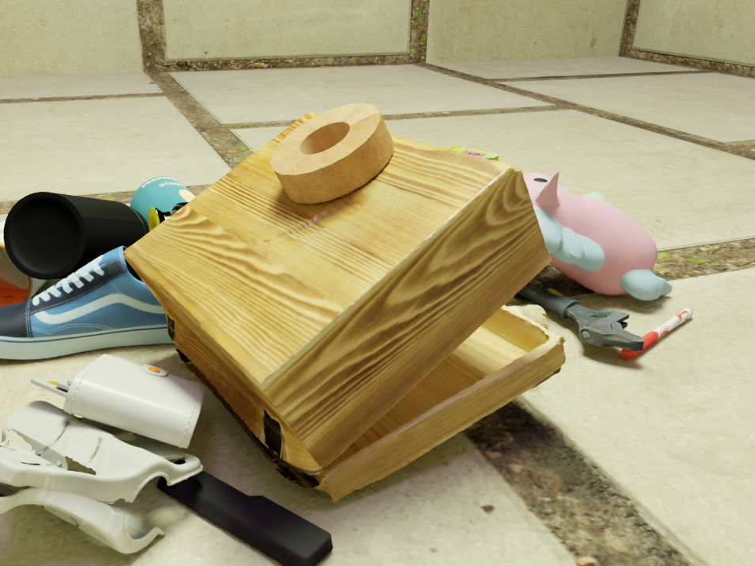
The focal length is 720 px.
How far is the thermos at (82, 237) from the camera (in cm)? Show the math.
Opposite edges: (12, 262), (130, 206)
Real size parallel to the image plane ≈ 14.4 cm
Size in pixels = √((130 − 12)² + (262 − 206)²) = 131 px
Depth = focal length × real size / size in pixels = 720 × 14.4 / 131 = 79.1 cm
